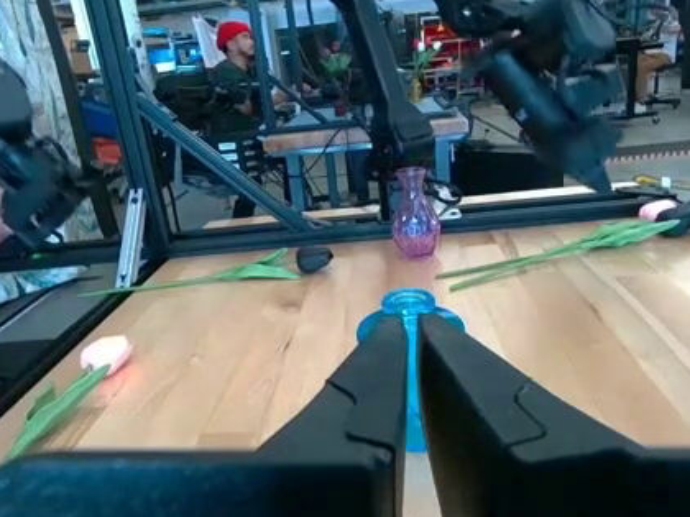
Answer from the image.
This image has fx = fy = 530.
Question: So how far away from us is point 94,291 in this picture?
Answer: In this image, the depth of point 94,291 is roughly 714 mm.

Question: Estimate how far from the lens point 84,358 is.
Answer: The range from the camera to point 84,358 is 500 mm.

Question: distance from camera to point 493,437?
Answer: The distance from the camera to point 493,437 is 63 mm.

Question: Find the distance between point 413,491 and the camera.
Answer: From the lens, point 413,491 is about 319 mm away.

